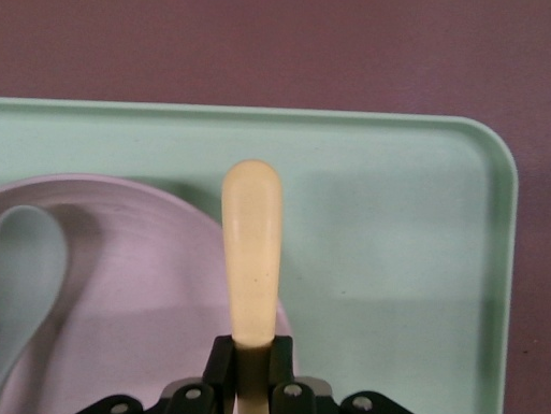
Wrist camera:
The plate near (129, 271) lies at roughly 21 cm from the camera.
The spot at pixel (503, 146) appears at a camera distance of 21 cm.
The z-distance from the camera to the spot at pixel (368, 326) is 22 cm.
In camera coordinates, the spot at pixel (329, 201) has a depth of 22 cm.
